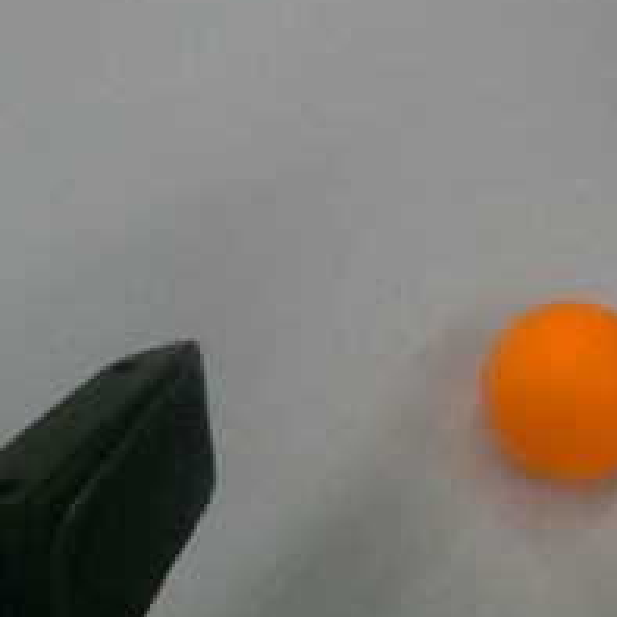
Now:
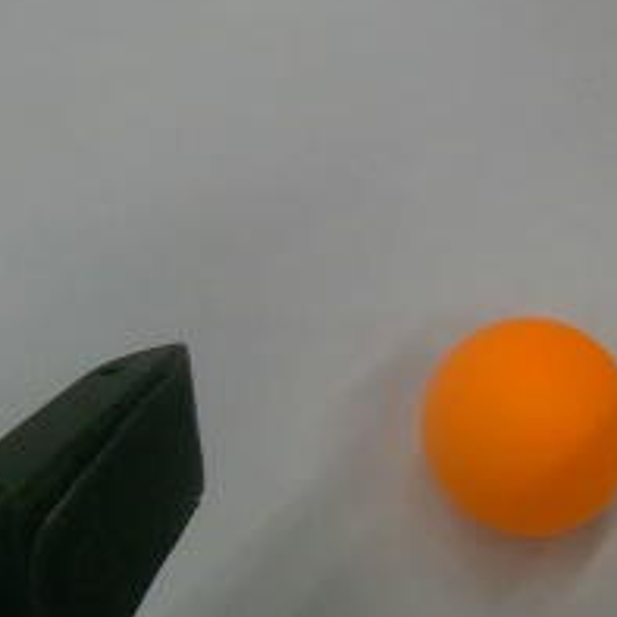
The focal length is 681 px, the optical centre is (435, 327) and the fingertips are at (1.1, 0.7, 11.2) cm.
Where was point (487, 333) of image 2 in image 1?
[537, 315]
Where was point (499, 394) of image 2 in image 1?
[547, 365]
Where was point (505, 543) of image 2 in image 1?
[542, 489]
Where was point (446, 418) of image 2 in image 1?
[498, 387]
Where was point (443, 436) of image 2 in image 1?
[497, 400]
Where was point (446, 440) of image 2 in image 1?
[500, 403]
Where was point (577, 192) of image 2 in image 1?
[607, 195]
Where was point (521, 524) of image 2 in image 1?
[559, 473]
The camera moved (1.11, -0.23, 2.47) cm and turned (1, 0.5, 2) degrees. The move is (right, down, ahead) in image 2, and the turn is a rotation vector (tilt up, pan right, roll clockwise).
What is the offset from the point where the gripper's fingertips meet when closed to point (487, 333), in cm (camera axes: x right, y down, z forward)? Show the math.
Match in image 1: (537, 315)
Lens distortion: small
Corrected for the turn = (537, 315) rotated by (-1, -0.5, -2) degrees = (531, 323)
Parallax in x = 531 - 487 = 44 px
Pixels from centre = 531 - 435 = 96 px
Depth = (focal length * move right - pixels from centre * move ahead) / parallax = (681 * 1.11 - 96 * 2.47) / 44 = (755.91 - 237.12) / 44 = 518.79 / 44 = 11.8 cm
Right of the camera = (x - centre x) * depth / focal length = (487 - 435) * 11.8 / 681 = 0.9 cm
Down from the camera = (y - centre y) * depth / focal length = (333 - 327) * 11.8 / 681 = 0.1 cm
From the fingertips = (right, down, depth) - fingertips = (0.9, 0.1, 11.8) - (1.1, 0.7, 11.2) = (-0.2, -0.6, 0.6) cm
Between the fingers? maybe
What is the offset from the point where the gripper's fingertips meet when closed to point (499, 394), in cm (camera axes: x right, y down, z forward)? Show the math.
Match in image 1: (547, 365)
Lens distortion: small
Corrected for the turn = (547, 365) rotated by (-1, -0.5, -2) degrees = (542, 373)
Parallax in x = 542 - 499 = 43 px
Pixels from centre = 542 - 435 = 107 px
Depth = (focal length * move right - pixels from centre * move ahead) / parallax = (681 * 1.11 - 107 * 2.47) / 43 = (755.91 - 264.29) / 43 = 491.62 / 43 = 11.4 cm
Right of the camera = (x - centre x) * depth / focal length = (499 - 435) * 11.4 / 681 = 1.1 cm
Down from the camera = (y - centre y) * depth / focal length = (394 - 327) * 11.4 / 681 = 1.1 cm
From the fingertips = (right, down, depth) - fingertips = (1.1, 1.1, 11.4) - (1.1, 0.7, 11.2) = (0.0, 0.4, 0.2) cm
Between the fingers? yes
